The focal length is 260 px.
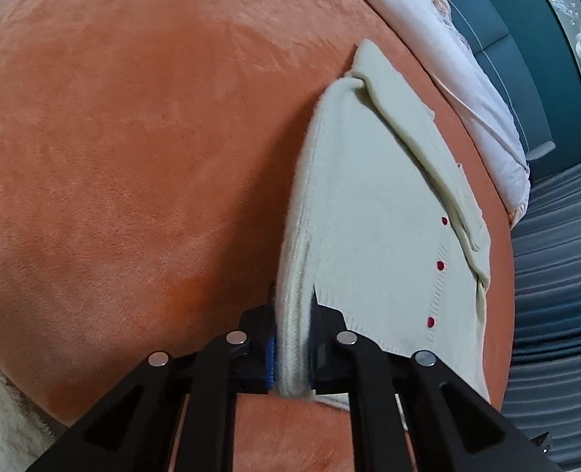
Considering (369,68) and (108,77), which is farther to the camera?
(369,68)

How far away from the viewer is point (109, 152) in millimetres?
105

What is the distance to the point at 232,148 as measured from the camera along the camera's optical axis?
0.154 metres

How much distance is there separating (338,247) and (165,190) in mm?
119

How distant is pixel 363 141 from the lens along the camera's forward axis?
0.762ft

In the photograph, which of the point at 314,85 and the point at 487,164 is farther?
the point at 487,164

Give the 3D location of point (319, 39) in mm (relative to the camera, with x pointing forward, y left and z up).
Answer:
(266, -39, 259)

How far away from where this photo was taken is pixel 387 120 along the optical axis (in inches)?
10.67

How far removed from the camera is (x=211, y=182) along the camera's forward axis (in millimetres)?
141

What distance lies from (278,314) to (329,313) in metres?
0.020

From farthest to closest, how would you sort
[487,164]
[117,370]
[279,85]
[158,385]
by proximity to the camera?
[487,164]
[279,85]
[117,370]
[158,385]

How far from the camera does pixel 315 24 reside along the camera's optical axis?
27.4 centimetres

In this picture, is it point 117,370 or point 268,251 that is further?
point 268,251

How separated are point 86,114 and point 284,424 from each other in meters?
0.221

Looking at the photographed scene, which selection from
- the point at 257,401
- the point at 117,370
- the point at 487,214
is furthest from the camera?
the point at 487,214

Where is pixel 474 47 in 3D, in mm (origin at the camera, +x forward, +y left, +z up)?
(988, -1208, 1210)

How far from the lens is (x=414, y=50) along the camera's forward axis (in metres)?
0.655

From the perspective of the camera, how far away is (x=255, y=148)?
0.543ft

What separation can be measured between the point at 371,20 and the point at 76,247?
78.8cm

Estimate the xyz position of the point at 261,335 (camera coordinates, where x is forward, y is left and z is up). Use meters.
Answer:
(0.082, 0.010, -0.034)

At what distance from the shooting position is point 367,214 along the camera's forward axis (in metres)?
0.210

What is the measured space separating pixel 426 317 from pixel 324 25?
1.388 ft

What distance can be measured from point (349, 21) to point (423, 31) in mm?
491
